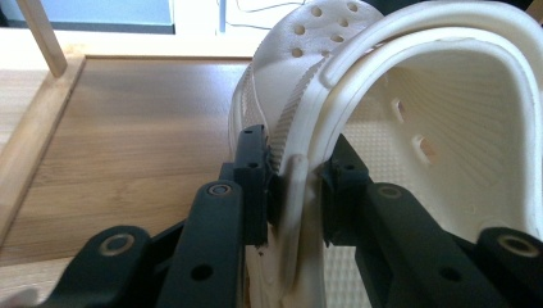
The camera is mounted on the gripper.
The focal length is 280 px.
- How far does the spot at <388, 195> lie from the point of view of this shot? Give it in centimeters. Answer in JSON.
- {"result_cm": 7.2}
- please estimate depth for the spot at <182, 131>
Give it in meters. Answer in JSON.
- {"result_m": 0.199}
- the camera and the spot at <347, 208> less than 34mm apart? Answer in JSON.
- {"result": false}
